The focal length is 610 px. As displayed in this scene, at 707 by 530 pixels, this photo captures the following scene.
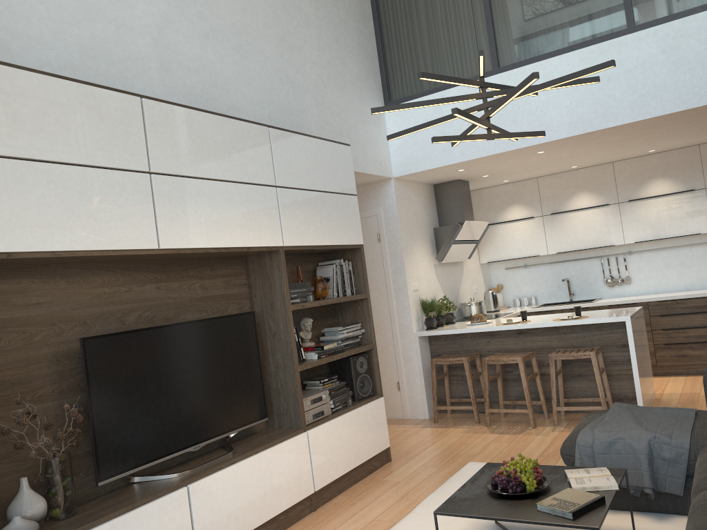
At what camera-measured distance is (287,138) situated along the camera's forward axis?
411cm

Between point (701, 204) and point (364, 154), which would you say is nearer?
point (364, 154)

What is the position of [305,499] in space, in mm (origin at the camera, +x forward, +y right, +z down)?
(3809, -299, 1458)

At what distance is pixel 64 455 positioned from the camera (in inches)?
107

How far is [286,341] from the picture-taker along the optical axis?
392 cm

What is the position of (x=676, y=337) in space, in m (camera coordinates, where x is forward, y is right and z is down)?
(6.44, 3.39, 0.76)

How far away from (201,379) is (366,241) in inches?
123

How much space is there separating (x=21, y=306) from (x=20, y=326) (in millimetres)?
88

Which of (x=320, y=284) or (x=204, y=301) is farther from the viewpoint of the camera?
(x=320, y=284)

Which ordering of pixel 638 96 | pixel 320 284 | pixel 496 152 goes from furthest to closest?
1. pixel 496 152
2. pixel 638 96
3. pixel 320 284

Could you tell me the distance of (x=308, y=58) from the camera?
16.7 ft

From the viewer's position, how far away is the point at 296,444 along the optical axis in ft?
12.4

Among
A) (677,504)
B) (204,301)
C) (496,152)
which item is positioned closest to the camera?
(677,504)

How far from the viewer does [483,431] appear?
525 centimetres

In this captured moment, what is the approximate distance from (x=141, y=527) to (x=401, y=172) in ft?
13.6

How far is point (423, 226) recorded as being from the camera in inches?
258

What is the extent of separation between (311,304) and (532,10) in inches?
132

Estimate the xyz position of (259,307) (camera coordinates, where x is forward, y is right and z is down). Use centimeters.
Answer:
(403, -62, 28)

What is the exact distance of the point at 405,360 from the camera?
6095mm

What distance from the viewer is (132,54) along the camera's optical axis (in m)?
3.53

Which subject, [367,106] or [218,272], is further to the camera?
[367,106]

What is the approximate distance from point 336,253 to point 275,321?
1.10 meters

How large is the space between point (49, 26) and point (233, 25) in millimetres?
1485
